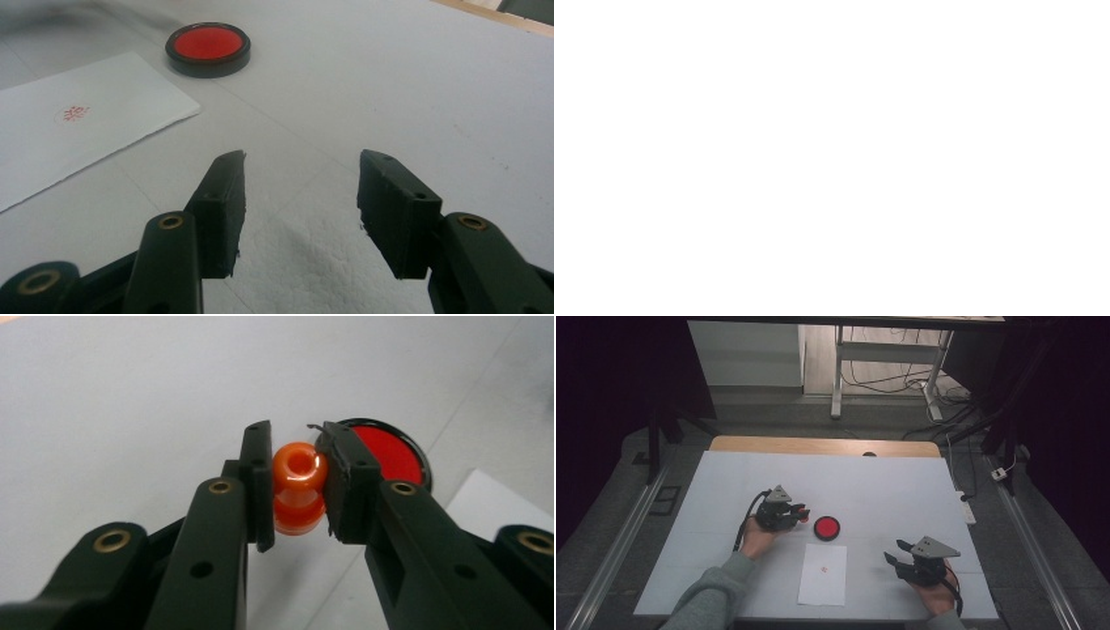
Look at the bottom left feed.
Input: How far off is the orange stamp at (300, 487) from whoever took this picture, in inches? Just the number.
Output: 4.0
Input: depth from camera for the surface at (239, 512)
In inches, please. Just the number.
Output: 2.7
Input: From where this photo was taken, how far away is the surface at (325, 473), in inches? Just the number.
Output: 4.0
Input: Find out if the surface at (452, 405) is farther than 5 inches from the camera
Yes or no?
Output: Yes.
Input: How far do you reckon the surface at (452, 405) is from the orange stamp at (300, 487), in inches? Just the number.
Output: 6.9
